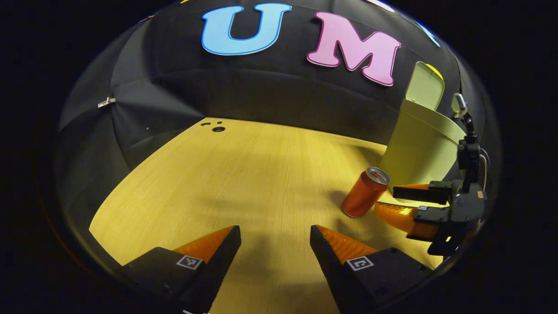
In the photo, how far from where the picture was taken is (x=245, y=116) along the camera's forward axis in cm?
60.2

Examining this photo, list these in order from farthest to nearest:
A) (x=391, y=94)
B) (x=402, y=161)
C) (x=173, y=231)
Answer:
(x=391, y=94)
(x=402, y=161)
(x=173, y=231)

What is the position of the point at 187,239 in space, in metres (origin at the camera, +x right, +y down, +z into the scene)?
(-0.152, 0.155, 0.177)

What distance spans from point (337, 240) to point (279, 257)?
0.444 ft

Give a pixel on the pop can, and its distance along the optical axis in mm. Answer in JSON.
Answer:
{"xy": [364, 192], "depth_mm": 238}

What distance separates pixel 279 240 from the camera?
0.703 feet

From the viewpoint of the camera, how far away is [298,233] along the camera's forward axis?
0.760ft

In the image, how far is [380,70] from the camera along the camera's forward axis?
1.216ft

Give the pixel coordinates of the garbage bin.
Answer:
(418,149)

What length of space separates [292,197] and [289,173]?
0.09 metres

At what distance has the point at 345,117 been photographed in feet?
1.83

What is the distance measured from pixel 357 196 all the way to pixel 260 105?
0.50 meters

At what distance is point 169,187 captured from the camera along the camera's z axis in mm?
263

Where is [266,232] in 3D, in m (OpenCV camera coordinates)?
(-0.021, 0.147, 0.226)

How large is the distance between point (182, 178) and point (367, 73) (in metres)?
0.70

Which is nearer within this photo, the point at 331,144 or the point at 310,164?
the point at 310,164

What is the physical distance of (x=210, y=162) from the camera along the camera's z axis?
367 mm

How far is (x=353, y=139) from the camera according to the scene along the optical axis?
64.7 cm

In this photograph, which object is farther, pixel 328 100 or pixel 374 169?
pixel 328 100
